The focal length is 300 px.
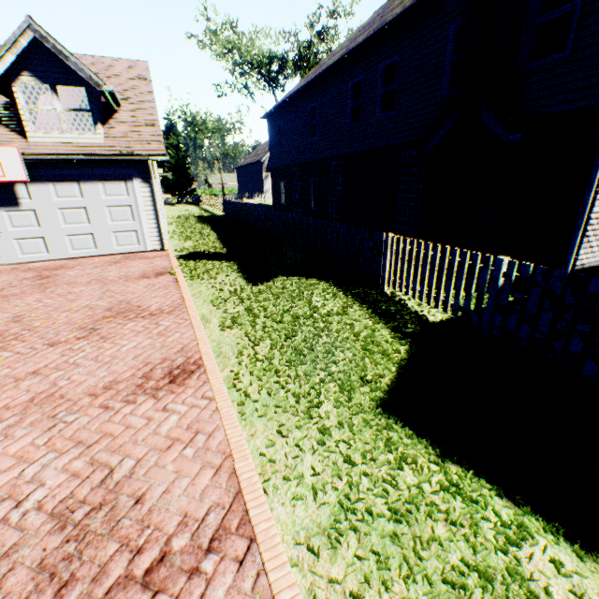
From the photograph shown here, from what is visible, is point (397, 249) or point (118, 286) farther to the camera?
point (118, 286)

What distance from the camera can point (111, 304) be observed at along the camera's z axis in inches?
276

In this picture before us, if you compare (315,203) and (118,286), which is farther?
(315,203)

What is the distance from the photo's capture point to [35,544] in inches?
98.9

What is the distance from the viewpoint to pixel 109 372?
4.59m

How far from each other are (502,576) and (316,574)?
1.48 meters

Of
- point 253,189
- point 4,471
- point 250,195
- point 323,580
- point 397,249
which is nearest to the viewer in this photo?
point 323,580

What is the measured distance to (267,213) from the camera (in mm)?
15016

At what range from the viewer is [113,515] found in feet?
8.93

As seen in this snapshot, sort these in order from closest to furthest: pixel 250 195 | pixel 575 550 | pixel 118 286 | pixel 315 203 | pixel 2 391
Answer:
pixel 575 550
pixel 2 391
pixel 118 286
pixel 315 203
pixel 250 195

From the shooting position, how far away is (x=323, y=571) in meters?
2.41

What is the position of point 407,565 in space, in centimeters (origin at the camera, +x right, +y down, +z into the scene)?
(88, 217, 244)

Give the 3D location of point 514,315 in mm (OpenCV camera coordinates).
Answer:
(3239, 247, 4516)

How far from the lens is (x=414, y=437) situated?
3.49 m

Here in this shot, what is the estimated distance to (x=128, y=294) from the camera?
7.63m

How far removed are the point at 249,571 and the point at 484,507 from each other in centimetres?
222

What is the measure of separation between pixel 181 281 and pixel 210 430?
5626 millimetres

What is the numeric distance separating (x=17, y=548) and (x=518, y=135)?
30.1ft

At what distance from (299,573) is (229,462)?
1.18 m

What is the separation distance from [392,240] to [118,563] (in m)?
6.59

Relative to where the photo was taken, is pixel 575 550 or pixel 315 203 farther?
pixel 315 203

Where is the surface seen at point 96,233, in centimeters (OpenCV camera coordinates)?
(-759, -247, 1122)

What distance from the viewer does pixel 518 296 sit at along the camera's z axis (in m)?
4.42
